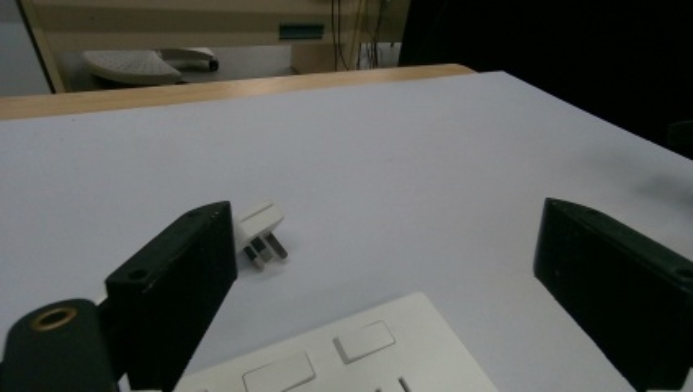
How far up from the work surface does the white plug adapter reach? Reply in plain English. It stands 3.6 cm high.
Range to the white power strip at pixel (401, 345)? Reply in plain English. Roughly 17.7 cm from the viewpoint.
